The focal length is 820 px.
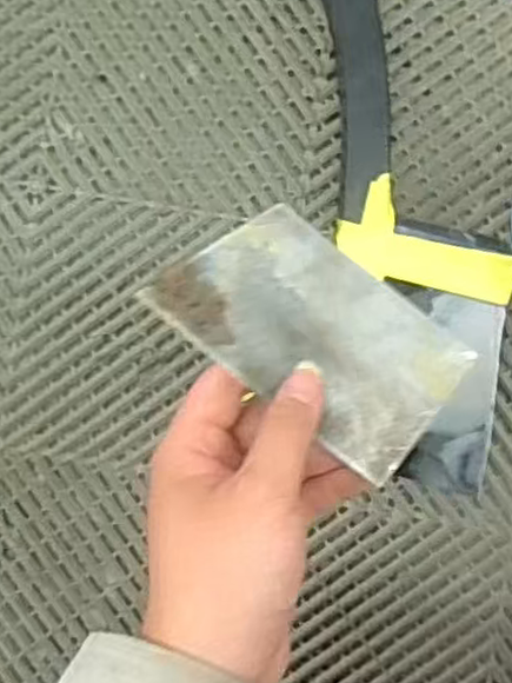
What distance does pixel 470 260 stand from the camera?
54.5 centimetres

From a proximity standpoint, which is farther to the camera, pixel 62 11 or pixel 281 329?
pixel 62 11

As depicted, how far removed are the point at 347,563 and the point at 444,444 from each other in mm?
121

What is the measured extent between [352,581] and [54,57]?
445mm

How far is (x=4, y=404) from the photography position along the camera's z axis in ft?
2.066

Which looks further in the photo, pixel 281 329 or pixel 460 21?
pixel 460 21

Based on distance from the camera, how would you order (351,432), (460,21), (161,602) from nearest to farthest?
(161,602) → (351,432) → (460,21)

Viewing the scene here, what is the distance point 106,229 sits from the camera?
62.3cm

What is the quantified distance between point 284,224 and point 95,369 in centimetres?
29.7

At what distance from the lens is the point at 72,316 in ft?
2.062

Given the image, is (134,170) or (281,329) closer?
(281,329)

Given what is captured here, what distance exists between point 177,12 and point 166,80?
5.1 cm

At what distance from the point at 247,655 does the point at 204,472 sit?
0.071 metres

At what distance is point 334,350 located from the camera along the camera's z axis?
36.3 centimetres

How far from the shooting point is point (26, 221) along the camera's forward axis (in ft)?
2.040

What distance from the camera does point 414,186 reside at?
1.989 ft

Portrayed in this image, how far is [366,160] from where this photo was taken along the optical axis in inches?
22.13

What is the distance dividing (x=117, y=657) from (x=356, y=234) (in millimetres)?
338

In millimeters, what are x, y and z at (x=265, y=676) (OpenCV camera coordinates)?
(4, 122, 300)

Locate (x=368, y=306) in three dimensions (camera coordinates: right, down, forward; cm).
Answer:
(5.1, -1.6, 36.6)

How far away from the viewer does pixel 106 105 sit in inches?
24.31

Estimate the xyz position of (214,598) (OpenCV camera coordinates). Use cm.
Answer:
(-1.5, 9.4, 30.2)

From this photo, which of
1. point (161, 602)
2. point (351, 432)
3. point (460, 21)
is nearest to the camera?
point (161, 602)
